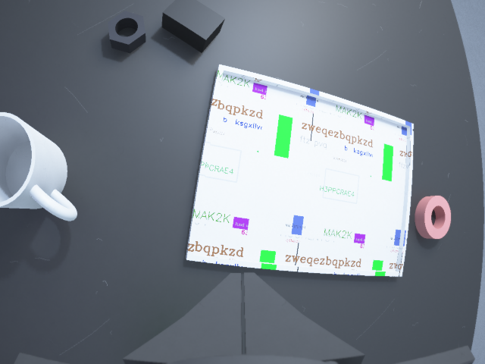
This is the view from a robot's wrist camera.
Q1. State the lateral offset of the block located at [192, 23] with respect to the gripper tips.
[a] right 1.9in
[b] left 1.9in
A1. [b] left 1.9in

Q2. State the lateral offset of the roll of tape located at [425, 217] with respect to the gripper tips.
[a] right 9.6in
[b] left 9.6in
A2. [a] right 9.6in

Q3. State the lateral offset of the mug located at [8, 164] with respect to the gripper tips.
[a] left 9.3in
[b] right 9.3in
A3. [a] left 9.3in

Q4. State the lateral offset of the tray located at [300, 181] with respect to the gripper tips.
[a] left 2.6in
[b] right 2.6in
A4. [b] right 2.6in

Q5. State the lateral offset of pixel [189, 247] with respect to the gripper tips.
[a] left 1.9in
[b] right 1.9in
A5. [a] left 1.9in

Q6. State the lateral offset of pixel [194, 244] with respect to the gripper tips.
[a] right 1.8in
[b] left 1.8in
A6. [b] left 1.8in

